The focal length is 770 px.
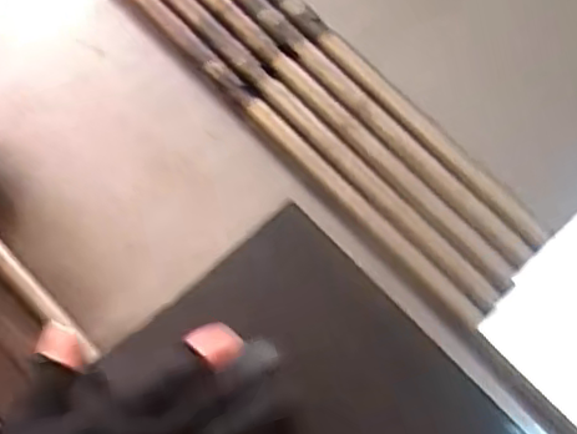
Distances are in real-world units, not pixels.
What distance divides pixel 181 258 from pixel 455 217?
0.168 meters

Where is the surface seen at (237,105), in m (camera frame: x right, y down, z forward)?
(-0.032, -0.069, 0.497)

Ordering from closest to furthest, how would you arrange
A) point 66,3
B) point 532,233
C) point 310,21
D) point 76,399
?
point 76,399
point 532,233
point 310,21
point 66,3

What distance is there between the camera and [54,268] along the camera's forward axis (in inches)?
19.43

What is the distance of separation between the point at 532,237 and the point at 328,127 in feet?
0.456

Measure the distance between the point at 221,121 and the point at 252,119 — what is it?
2.1cm

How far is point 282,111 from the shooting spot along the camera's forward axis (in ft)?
1.627

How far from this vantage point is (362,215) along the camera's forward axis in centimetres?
47.0

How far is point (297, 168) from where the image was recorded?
487mm

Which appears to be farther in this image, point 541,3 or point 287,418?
point 541,3

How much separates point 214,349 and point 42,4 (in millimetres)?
602

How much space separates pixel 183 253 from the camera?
480 mm

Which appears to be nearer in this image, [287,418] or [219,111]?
[287,418]

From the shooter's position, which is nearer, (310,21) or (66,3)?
(310,21)

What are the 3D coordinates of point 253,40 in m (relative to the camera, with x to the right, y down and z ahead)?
(-0.023, -0.112, 0.511)

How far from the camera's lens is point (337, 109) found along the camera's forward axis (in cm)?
48.7

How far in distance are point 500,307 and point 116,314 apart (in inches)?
9.00

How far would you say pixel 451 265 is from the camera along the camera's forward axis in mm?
455

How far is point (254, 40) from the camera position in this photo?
20.12 inches

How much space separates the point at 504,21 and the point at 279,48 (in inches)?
6.16

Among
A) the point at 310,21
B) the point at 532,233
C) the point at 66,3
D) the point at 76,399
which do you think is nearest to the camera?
the point at 76,399

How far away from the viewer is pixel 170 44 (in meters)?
0.517

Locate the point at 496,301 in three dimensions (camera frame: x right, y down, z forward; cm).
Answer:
(11.9, 4.9, 44.3)
